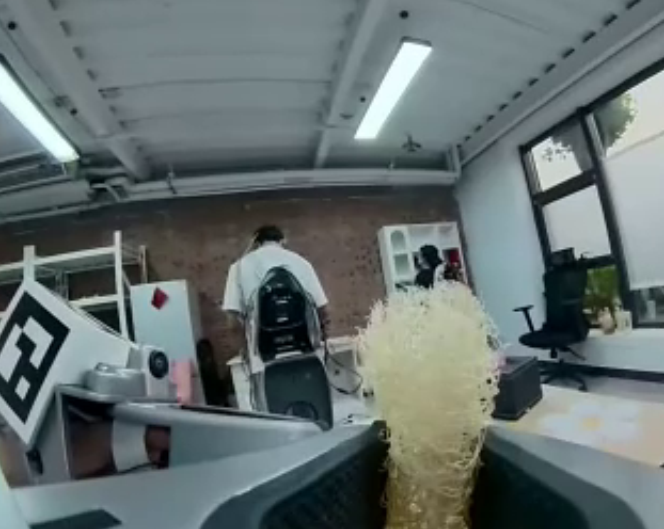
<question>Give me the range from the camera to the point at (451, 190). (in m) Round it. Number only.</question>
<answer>4.38</answer>
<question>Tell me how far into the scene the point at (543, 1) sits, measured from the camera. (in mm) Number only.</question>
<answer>1593</answer>
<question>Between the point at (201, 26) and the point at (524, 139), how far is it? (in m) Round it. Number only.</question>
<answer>3.35</answer>
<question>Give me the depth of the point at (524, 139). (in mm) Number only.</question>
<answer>3143</answer>
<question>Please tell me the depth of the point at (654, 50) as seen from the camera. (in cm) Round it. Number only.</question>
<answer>145</answer>
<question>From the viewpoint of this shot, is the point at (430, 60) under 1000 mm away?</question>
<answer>No.</answer>
